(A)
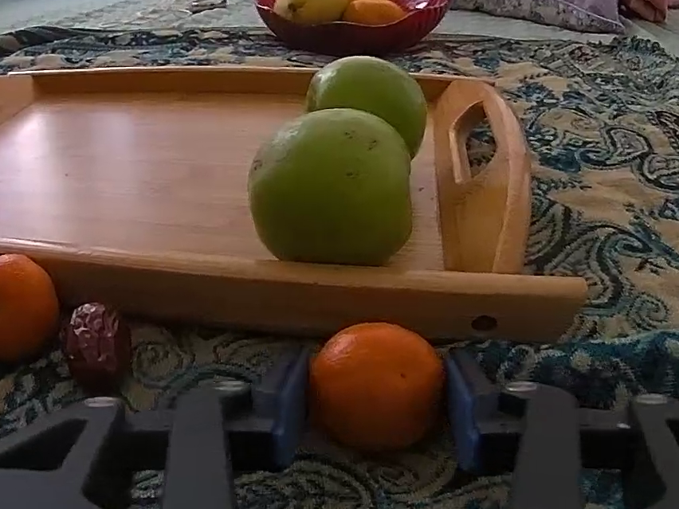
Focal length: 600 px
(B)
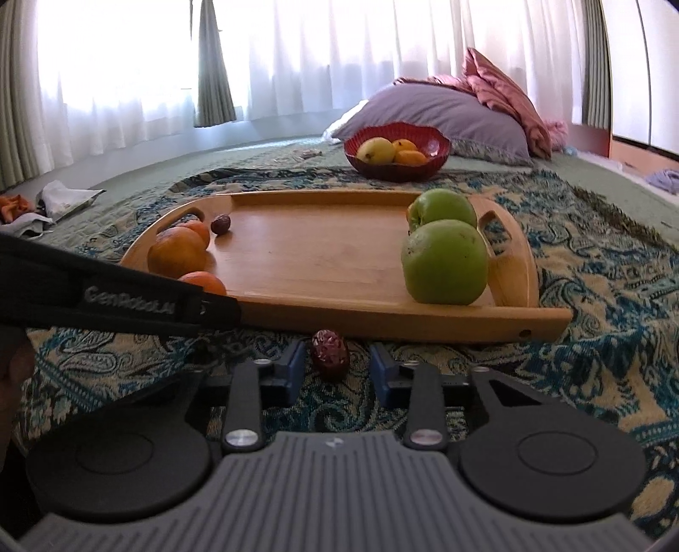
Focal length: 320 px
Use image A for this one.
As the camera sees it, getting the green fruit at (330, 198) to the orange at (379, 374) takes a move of 15 mm to the right, 41 mm down and 51 mm back.
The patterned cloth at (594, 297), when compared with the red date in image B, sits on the right.
